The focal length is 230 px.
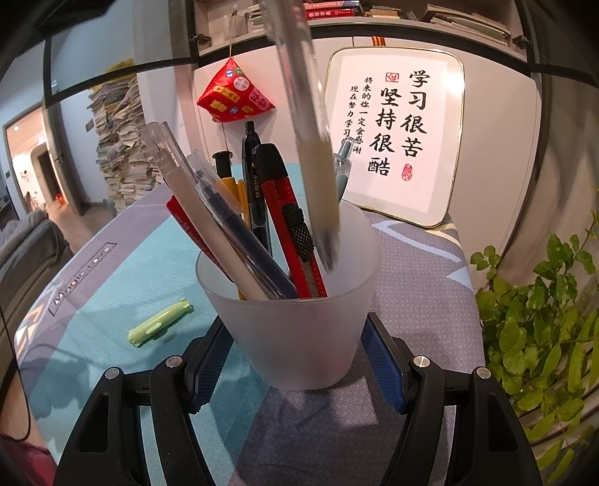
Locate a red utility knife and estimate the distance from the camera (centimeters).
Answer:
[292,228], 9.4 centimeters

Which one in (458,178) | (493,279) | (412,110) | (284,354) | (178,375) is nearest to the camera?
(178,375)

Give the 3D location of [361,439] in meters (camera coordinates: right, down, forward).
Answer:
(0.036, 0.103, 0.096)

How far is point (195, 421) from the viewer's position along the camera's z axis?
0.108 m

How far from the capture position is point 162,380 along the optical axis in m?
0.060

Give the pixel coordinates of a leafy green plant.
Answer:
(543, 318)

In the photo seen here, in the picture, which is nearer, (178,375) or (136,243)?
(178,375)

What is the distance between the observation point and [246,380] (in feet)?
0.437

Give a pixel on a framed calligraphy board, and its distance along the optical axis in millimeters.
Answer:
(397, 131), 229 millimeters

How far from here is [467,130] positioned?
1.307 ft

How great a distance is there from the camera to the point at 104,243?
29.4 centimetres

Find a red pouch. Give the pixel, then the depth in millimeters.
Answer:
[232,94], 459 millimeters

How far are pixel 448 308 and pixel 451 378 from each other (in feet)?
0.367

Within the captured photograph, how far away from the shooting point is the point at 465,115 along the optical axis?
378mm

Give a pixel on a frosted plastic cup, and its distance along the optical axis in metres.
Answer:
(300,329), 0.079 metres

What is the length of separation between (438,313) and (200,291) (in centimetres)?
20.7

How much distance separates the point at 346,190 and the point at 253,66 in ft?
1.697

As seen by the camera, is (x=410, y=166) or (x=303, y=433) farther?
(x=410, y=166)

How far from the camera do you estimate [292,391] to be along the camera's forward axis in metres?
0.126

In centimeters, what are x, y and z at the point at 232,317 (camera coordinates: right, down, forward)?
(-2.4, 2.2, 8.0)

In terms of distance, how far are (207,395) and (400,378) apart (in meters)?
0.072

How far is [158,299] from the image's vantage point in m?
0.194
